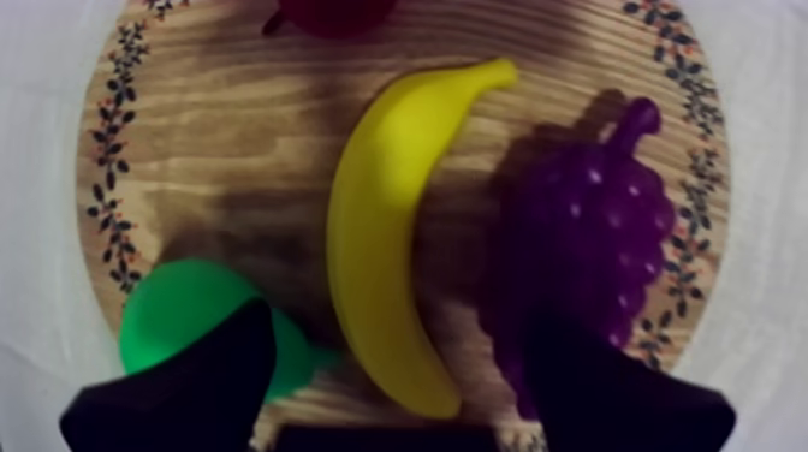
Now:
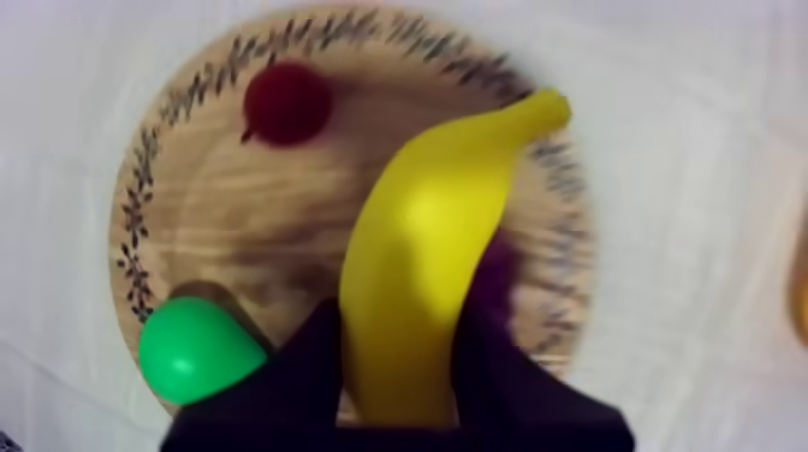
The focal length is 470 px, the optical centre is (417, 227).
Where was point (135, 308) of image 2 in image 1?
[114, 272]
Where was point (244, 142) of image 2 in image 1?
[268, 34]
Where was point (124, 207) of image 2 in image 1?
[95, 133]
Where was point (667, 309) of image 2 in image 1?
[777, 272]
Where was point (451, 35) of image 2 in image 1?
out of view
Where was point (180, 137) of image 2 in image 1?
[174, 29]
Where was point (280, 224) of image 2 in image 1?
[318, 148]
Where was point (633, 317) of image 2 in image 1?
[744, 280]
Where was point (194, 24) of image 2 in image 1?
out of view
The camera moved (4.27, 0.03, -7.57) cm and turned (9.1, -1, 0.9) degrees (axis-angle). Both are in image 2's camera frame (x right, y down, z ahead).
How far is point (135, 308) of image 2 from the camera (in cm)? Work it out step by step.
Same point in image 1: (114, 272)
Lens distortion: too large to triangulate
Estimated depth: about 26.4 cm
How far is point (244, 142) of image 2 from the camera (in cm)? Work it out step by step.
Same point in image 1: (268, 34)
Lens distortion: too large to triangulate
Estimated depth: about 26.3 cm
